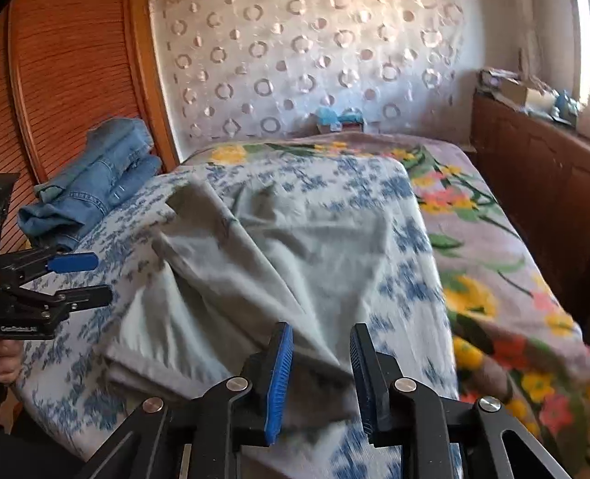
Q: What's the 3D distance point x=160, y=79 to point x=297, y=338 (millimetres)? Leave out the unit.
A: 2500
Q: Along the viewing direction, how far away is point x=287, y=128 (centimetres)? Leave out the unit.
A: 207.7
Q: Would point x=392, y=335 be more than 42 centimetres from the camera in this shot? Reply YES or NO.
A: NO
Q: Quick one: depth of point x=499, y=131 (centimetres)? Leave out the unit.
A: 136.0
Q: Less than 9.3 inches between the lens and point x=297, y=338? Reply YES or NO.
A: YES
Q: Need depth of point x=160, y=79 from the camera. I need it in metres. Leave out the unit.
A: 1.910
